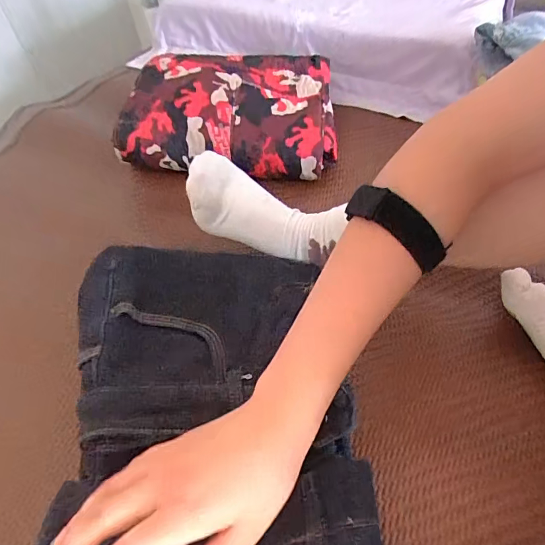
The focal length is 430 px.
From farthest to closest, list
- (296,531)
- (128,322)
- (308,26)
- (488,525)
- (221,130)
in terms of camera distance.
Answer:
(308,26) > (221,130) > (128,322) > (488,525) > (296,531)

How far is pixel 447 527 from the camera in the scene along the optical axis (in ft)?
1.04

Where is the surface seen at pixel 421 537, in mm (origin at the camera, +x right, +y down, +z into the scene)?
(115, 205, 315)

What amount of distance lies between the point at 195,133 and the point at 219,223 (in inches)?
7.73

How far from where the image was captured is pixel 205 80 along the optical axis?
637 millimetres

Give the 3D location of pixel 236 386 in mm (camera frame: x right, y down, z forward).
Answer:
(-29, 92, 347)

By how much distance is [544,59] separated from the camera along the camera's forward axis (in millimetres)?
237

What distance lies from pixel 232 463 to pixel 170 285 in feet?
0.71

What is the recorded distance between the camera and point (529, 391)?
0.37 metres

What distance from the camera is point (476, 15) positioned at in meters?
0.82

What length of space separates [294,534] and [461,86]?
711 millimetres

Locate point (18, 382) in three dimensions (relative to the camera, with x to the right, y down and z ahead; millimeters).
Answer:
(-373, 163, 672)

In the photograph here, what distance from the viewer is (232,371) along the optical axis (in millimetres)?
357

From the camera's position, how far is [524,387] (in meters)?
0.38

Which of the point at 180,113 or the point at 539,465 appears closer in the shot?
the point at 539,465

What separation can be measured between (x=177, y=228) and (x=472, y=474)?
0.50 m

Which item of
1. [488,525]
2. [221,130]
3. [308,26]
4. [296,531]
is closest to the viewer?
[296,531]

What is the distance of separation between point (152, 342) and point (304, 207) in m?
0.30

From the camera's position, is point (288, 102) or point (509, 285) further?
point (288, 102)

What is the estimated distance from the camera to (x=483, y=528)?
0.32 meters

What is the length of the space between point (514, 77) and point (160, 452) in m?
0.32

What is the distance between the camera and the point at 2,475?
65.2 cm

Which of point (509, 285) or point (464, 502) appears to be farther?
point (509, 285)
